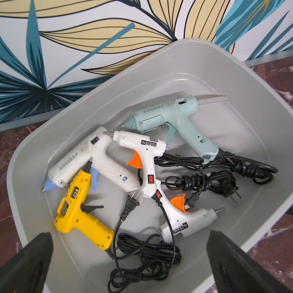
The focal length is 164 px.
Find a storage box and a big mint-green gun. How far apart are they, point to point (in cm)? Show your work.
Storage box: pixel (263, 101), depth ~ 30.5 cm
Big mint-green gun: pixel (174, 118), depth ~ 33.3 cm
Offset across the image ~ 16.0 cm
Depth offset = 33.3 - 30.5 = 2.8 cm
Total distance = sqrt(offset across the image**2 + depth offset**2) = sqrt(16.0**2 + 2.8**2) = 16.2 cm
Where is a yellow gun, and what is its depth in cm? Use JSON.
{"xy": [78, 211], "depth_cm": 29.8}
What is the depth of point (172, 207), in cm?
29.5
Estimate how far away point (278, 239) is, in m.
0.30
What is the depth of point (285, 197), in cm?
24.1
